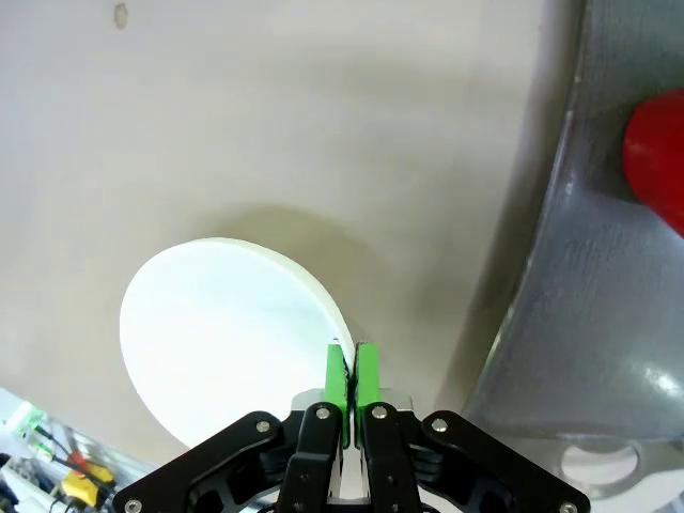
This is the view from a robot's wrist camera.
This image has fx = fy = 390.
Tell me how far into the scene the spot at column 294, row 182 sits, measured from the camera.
In camera coordinates, the spot at column 294, row 182 has a depth of 18.6cm.

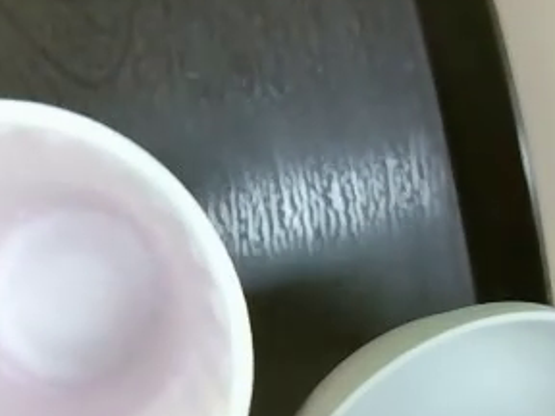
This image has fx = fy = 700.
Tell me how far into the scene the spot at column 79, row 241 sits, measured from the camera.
In camera coordinates, the spot at column 79, row 241 has a depth of 19.9cm.

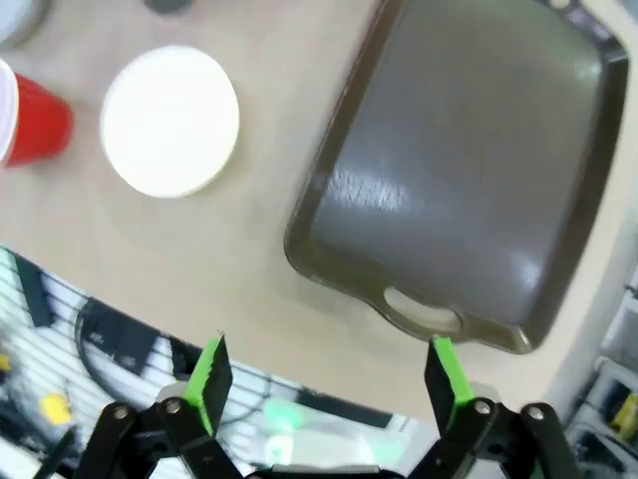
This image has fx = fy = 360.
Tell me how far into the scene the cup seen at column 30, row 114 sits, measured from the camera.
In camera coordinates, the cup seen at column 30, row 114 has a depth of 20.7cm.

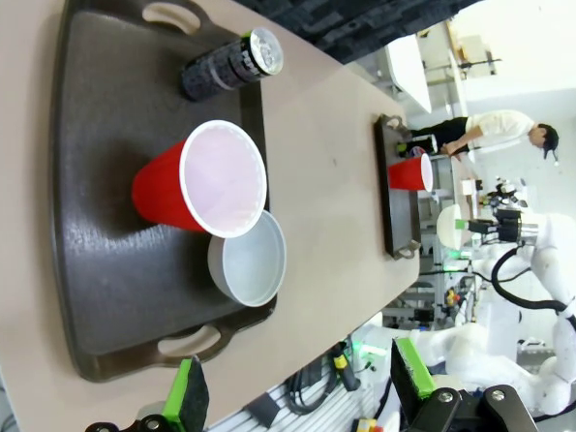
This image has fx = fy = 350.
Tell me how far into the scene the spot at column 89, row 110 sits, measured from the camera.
In camera coordinates, the spot at column 89, row 110 has a depth of 29.9cm.

